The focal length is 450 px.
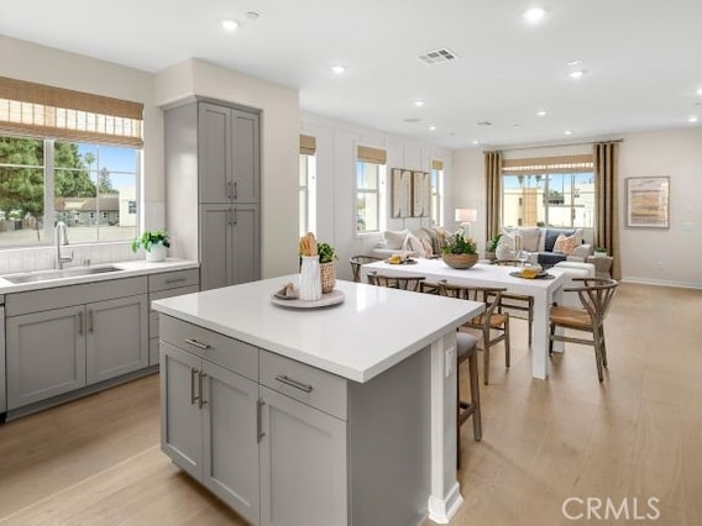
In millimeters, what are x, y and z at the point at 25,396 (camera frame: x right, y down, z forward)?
(-2117, 871, 2876)

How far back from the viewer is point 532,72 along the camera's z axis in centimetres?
444

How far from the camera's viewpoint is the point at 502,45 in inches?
145

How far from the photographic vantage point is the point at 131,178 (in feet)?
13.7

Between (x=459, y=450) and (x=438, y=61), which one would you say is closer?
(x=459, y=450)

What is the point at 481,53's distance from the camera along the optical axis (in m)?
3.88

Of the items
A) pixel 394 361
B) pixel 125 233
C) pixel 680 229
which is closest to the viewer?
pixel 394 361

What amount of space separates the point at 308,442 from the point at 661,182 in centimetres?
863

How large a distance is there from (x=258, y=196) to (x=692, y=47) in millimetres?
3936

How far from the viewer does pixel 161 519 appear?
1.95 m

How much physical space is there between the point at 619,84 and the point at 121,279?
17.2ft

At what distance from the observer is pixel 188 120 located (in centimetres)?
396

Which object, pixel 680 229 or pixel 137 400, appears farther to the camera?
pixel 680 229

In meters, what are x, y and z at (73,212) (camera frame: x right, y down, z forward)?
(-2.40, -0.43, 3.85)

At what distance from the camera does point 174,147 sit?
4128 millimetres

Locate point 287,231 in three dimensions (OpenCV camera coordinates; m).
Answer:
(-0.68, -0.34, 4.83)

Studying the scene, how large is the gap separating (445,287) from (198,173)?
2.31m

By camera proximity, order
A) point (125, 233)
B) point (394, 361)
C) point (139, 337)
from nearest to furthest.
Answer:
point (394, 361)
point (139, 337)
point (125, 233)

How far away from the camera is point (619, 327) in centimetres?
521

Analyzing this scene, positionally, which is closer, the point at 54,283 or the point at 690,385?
the point at 54,283

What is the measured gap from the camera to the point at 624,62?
164 inches

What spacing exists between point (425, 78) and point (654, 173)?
5627 mm

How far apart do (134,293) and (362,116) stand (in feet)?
14.0
